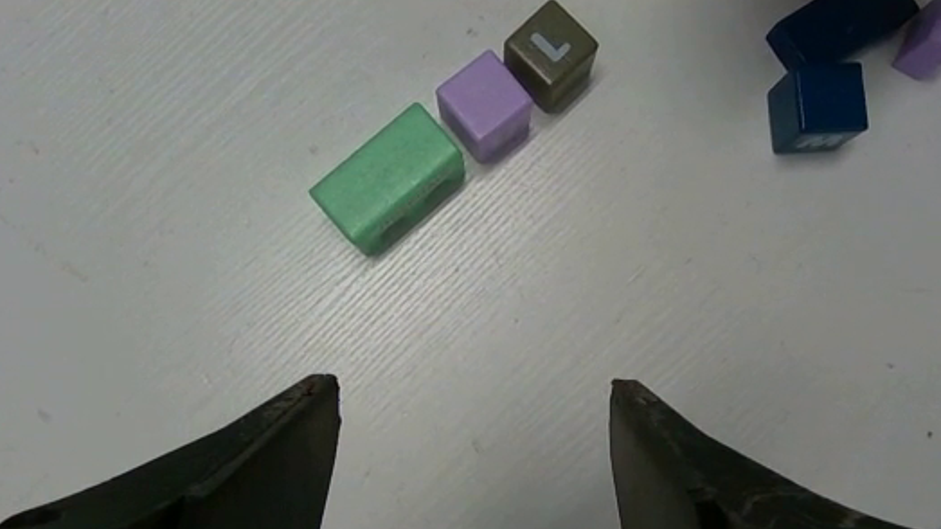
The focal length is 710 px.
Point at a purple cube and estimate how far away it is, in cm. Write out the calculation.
Position in the image: (483, 105)
Opposite edges: (456, 134), (519, 83)
Apparent size = √((519 − 456)² + (134 − 83)²) = 81 px
True size ≈ 3.3 cm
Distance = focal length × true size ÷ apparent size = 710 × 3.3 ÷ 81 = 28.9 cm
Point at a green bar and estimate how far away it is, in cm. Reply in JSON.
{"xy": [391, 177], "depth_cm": 28.9}
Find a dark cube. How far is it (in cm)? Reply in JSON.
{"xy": [553, 56], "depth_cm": 29.3}
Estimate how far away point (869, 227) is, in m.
0.32
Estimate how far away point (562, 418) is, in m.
0.31
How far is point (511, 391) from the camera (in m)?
0.31
